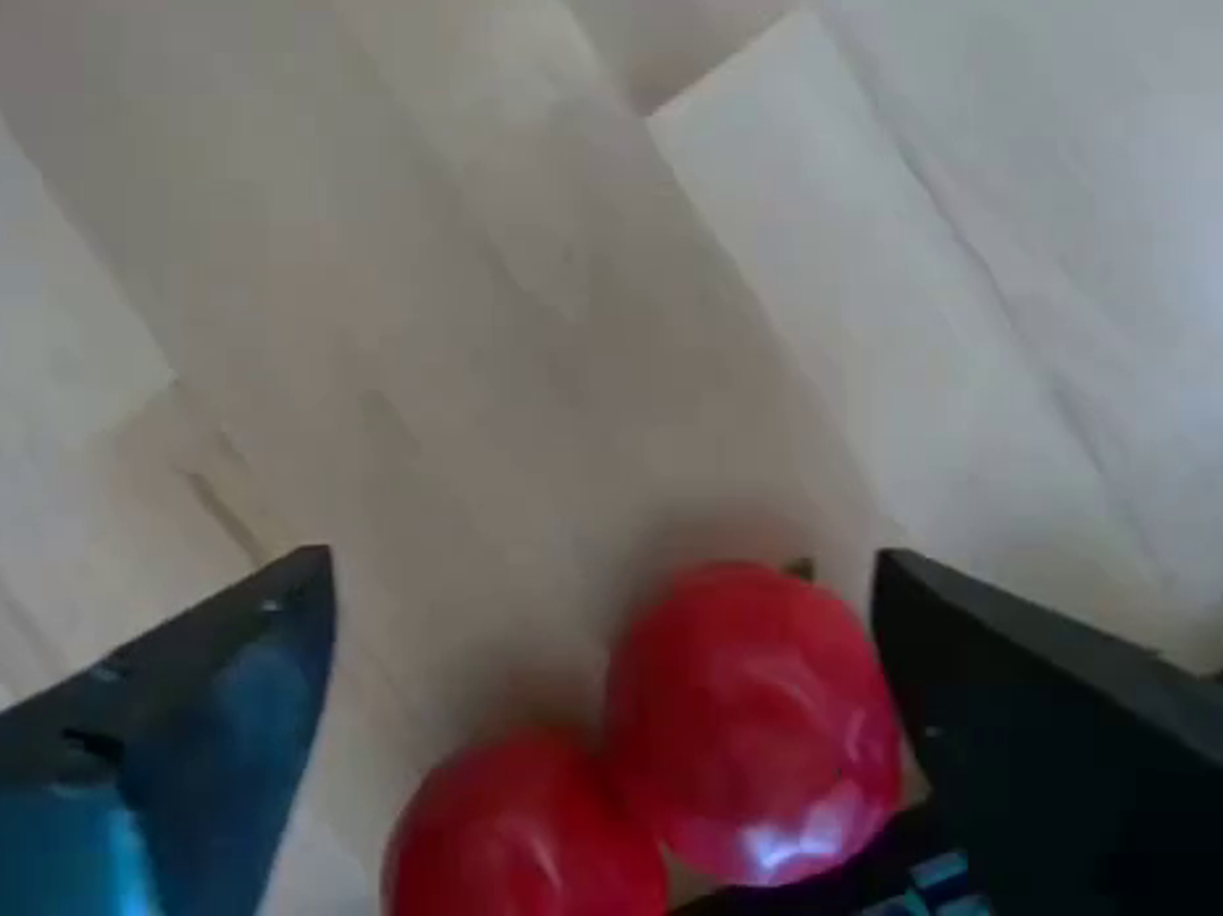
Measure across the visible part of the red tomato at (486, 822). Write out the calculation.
True size ~ 5.7 cm
Opposite edges: (398, 822), (632, 822)
Size in pixels = 632 - 398 = 234 px
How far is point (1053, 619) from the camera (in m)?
0.086
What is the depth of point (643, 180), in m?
0.204
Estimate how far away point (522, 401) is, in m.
0.222
